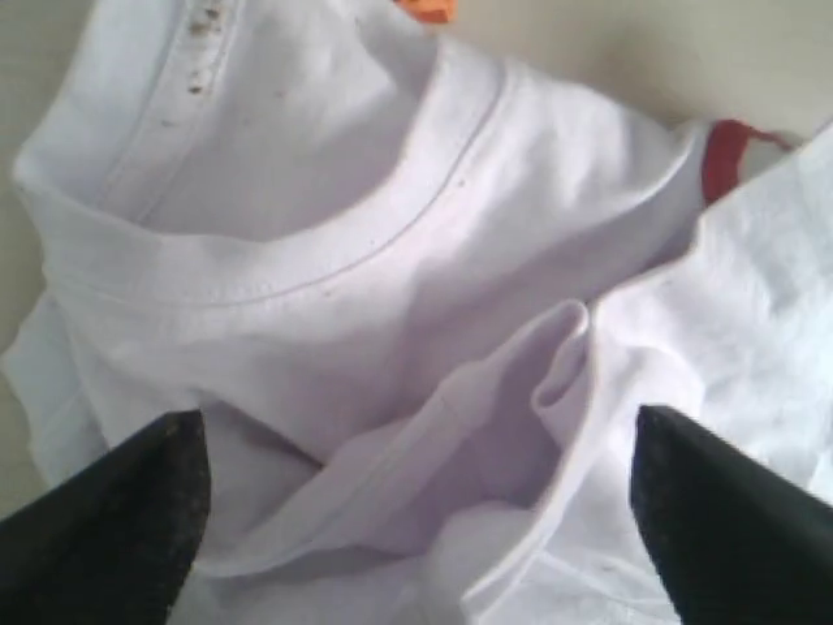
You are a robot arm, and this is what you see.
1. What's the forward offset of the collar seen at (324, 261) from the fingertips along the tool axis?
3.0 centimetres
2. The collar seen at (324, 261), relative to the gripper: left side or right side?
Left
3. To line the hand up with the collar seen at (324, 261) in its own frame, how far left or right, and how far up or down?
Left: 2.1 centimetres; up: 2.8 centimetres
